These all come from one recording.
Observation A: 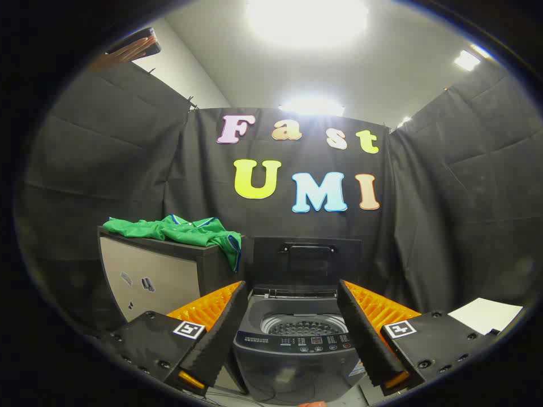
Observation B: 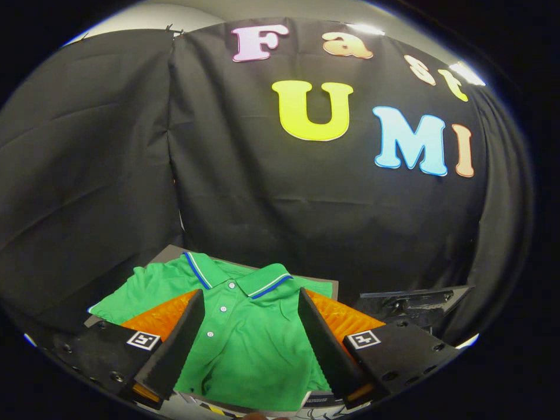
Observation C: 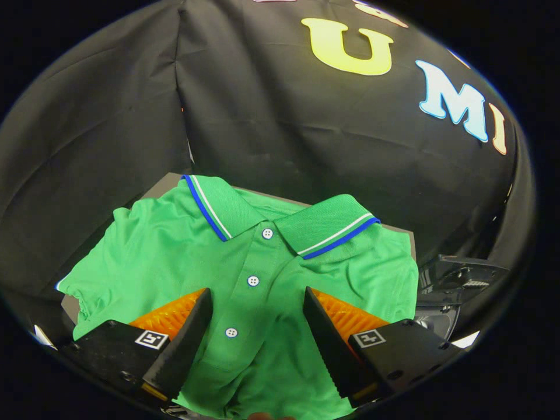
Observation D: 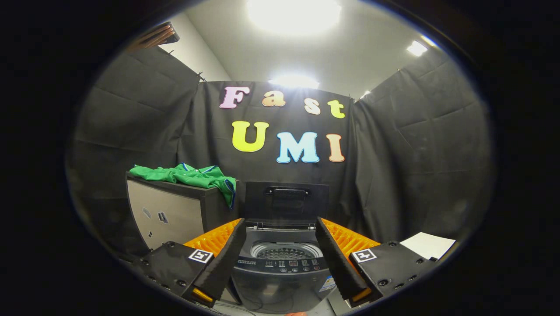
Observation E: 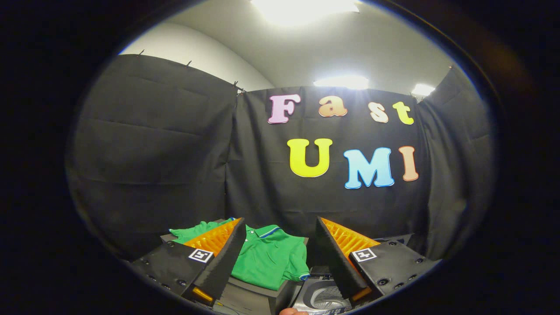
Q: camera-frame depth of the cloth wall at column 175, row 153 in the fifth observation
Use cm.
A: 69.1 centimetres
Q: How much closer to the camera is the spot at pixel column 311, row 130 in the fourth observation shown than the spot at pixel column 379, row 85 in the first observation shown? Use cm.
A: 56.7 centimetres
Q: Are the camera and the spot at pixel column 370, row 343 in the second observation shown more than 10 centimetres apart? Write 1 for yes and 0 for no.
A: 0
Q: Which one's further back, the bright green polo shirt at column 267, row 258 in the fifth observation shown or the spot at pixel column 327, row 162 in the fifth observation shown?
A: the spot at pixel column 327, row 162 in the fifth observation shown
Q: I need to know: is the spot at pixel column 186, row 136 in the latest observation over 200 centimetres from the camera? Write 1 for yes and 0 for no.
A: 0
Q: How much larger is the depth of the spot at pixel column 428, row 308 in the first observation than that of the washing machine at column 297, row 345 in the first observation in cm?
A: 27.8 centimetres
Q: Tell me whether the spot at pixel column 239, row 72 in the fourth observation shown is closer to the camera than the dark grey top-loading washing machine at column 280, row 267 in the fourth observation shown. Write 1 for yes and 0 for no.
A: 0
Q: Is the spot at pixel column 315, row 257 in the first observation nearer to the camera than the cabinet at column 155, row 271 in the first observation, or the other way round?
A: the cabinet at column 155, row 271 in the first observation
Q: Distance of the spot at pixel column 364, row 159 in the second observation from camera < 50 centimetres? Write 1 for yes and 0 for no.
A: 0
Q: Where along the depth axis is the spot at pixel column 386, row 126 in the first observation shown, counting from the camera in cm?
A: 135.9 centimetres
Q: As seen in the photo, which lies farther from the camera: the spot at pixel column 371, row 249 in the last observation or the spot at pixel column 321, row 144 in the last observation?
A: the spot at pixel column 321, row 144 in the last observation
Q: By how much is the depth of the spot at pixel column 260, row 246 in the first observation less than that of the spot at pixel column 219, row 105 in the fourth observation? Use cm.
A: 59.2 centimetres
